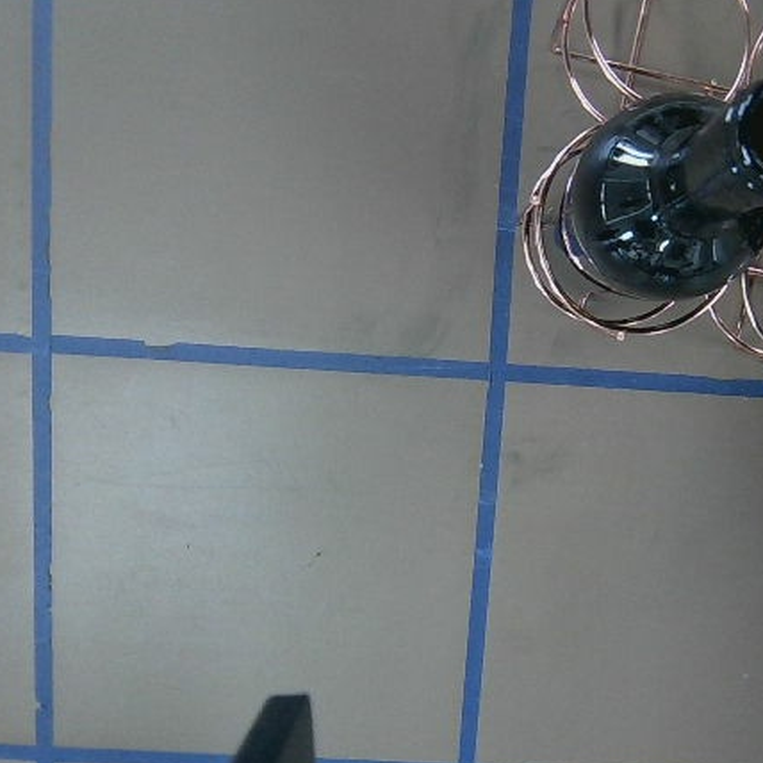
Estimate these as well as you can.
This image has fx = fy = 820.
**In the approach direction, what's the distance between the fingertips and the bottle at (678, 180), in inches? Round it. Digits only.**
4

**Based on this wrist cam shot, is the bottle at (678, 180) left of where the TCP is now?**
no

